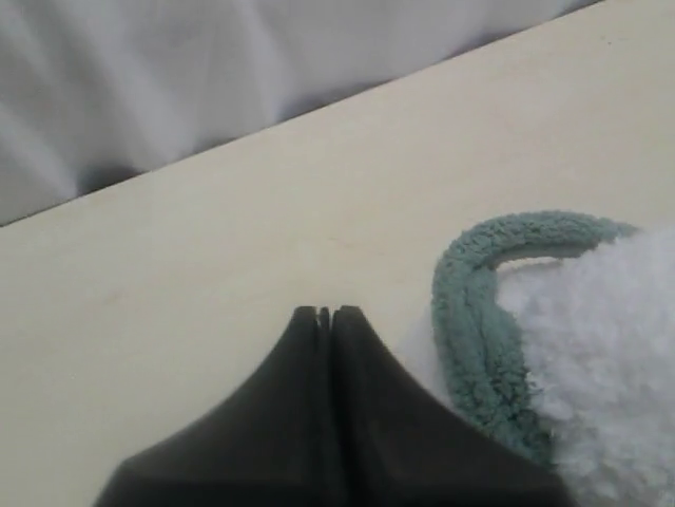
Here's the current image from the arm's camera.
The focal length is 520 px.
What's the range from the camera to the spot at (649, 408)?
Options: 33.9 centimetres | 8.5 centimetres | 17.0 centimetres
17.0 centimetres

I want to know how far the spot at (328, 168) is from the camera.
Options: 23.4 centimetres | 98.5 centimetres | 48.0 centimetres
48.0 centimetres

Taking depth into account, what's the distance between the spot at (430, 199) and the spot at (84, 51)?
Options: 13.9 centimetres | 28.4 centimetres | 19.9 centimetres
28.4 centimetres

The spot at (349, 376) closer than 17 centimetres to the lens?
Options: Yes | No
Yes

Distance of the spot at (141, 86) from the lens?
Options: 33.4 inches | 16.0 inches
16.0 inches

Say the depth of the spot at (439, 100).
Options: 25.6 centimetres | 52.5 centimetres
52.5 centimetres

